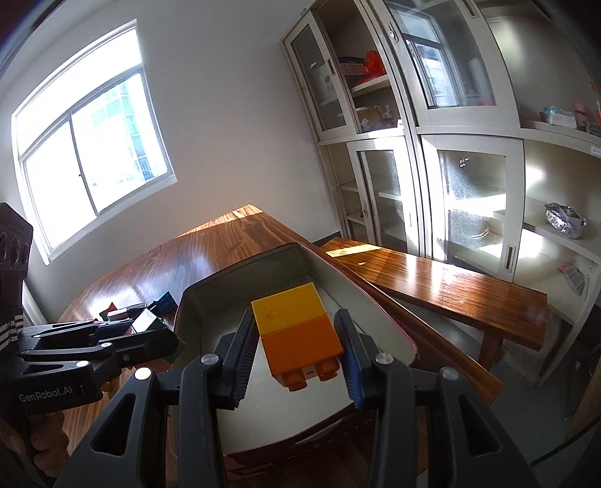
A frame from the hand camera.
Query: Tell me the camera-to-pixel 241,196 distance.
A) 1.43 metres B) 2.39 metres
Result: A
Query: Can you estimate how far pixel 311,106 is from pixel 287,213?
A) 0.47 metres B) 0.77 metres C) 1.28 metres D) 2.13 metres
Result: B
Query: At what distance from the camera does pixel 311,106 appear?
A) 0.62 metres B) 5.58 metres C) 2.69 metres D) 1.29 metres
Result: D
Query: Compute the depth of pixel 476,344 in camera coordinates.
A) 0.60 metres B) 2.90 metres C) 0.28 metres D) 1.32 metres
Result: A
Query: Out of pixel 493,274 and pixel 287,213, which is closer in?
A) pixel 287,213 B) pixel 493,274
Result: B
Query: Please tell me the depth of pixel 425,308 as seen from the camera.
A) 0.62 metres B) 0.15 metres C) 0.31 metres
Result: A
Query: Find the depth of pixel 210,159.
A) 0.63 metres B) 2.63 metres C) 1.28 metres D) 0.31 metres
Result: C
